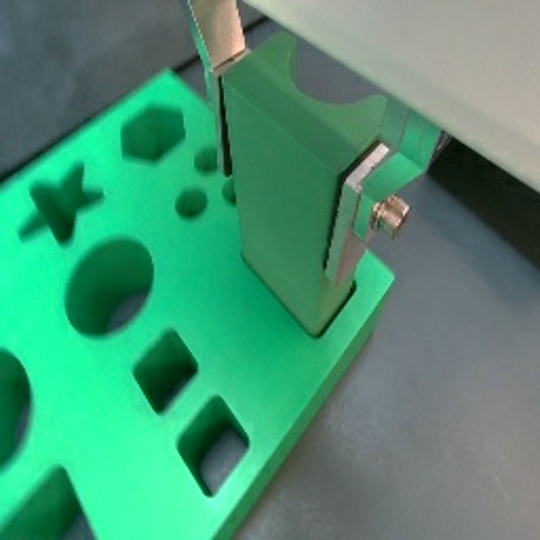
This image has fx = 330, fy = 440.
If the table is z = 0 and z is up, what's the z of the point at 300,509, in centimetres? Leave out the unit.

0.0

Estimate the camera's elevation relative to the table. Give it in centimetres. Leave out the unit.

21.1

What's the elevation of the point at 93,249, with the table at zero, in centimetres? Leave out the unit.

4.7

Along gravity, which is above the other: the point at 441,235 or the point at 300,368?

point at 300,368

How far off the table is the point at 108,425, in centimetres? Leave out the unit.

4.9

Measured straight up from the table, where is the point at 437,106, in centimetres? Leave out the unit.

16.6

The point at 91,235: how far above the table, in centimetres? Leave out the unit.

4.8

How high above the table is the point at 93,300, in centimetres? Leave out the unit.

2.2

